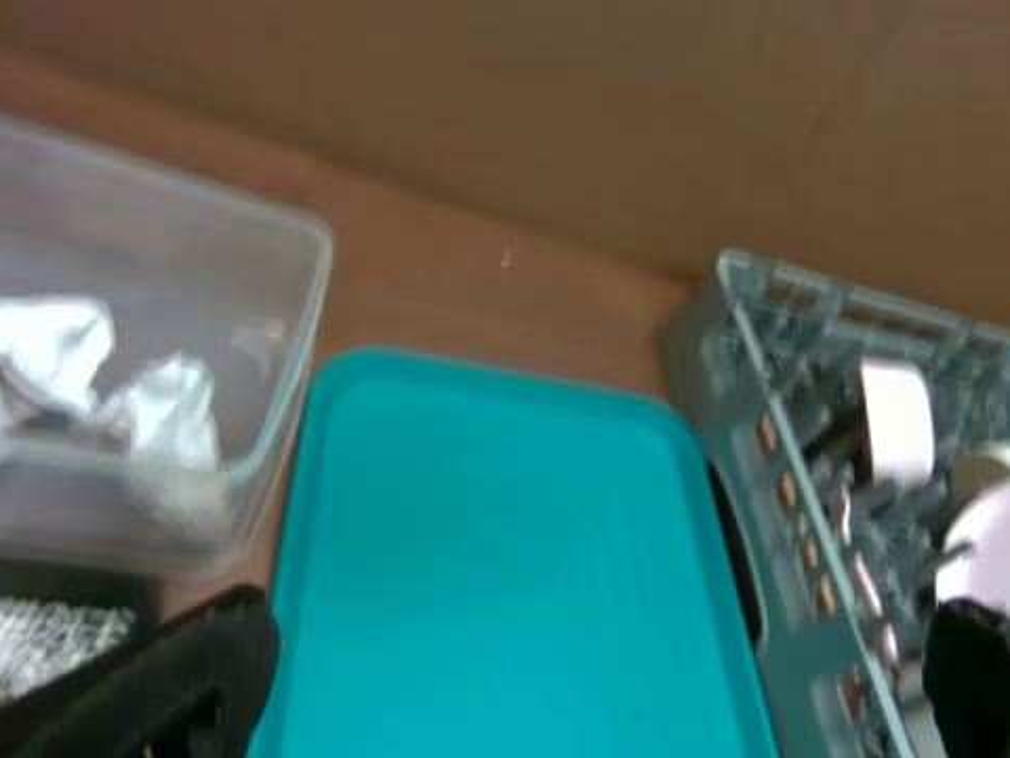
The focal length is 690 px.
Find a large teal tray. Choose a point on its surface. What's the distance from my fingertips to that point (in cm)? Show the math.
Where the fingertips would meet: at (597, 622), depth ≈ 9.5 cm
Large teal tray: at (506, 599), depth ≈ 42.8 cm
Forward = object depth − fingertip depth = 42.8 − 9.5 = 33.3 cm
Right of the fingertips ≈ -6.0 cm
Down from the fingertips ≈ 10.3 cm
Total distance = √(forward² + right² + down²) = √(33.3² + (-6.0)² + 10.3²) = 35.4 cm
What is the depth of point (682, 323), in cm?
63.2
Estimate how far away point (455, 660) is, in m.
0.392
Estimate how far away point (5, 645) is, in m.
0.308
